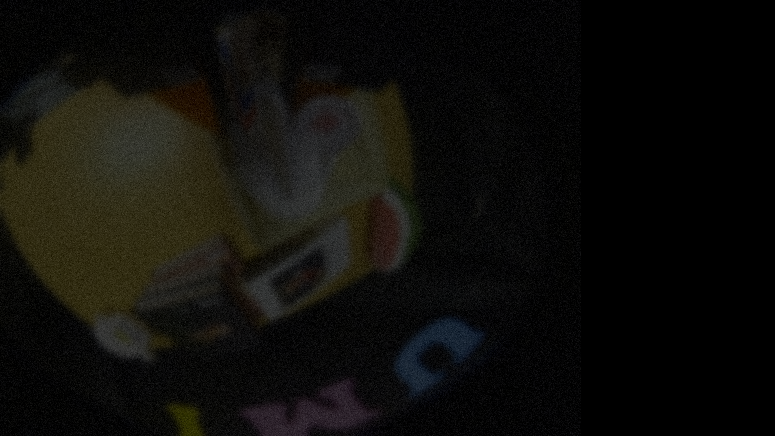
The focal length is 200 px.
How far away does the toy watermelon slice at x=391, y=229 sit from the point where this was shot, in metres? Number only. 0.436
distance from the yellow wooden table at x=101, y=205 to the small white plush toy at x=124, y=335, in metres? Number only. 0.357
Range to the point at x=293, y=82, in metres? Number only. 0.072
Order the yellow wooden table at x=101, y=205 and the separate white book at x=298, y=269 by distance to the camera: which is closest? yellow wooden table
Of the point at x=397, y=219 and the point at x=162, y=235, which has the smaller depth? point at x=162, y=235
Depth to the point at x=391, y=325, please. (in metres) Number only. 0.485
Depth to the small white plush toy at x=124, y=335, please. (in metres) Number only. 0.253
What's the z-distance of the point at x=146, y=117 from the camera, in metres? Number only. 0.210
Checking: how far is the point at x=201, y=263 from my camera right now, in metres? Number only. 0.310
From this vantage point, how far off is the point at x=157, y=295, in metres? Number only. 0.252
